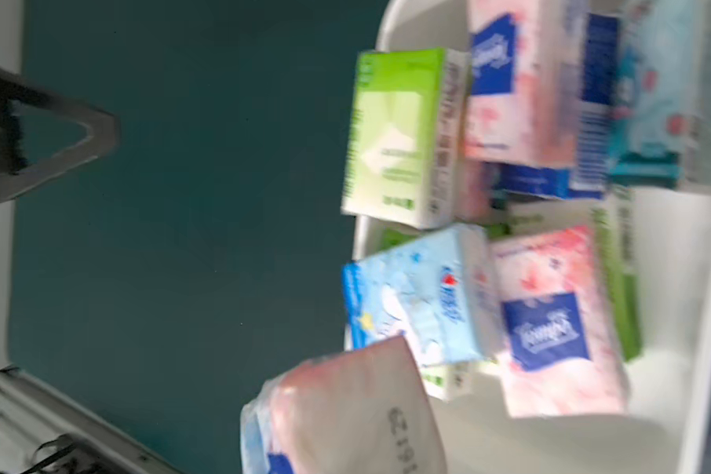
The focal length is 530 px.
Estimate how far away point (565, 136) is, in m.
0.211
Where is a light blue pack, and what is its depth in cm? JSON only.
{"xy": [421, 291], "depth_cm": 23.6}
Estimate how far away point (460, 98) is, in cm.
24.3
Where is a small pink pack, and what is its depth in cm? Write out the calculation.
Position in the image: (530, 7)
Endpoints: (471, 50), (582, 61)
Size in the image = √((582 − 471)² + (61 − 50)²) = 112 px
Physical size ≈ 4.4 cm
Depth = focal length × physical size / size in the image = 530 × 4.4 / 112 = 20.8 cm
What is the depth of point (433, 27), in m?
0.289
